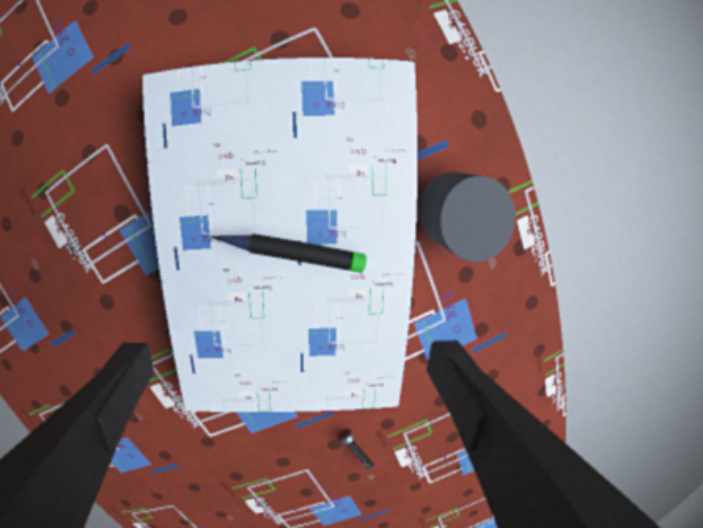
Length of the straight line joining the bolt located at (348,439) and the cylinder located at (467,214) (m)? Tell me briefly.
About 0.212 metres, straight-line.

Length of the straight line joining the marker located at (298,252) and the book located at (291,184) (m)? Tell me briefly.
About 0.041 metres, straight-line.

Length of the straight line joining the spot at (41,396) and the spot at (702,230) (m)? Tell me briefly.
About 2.588 metres, straight-line.

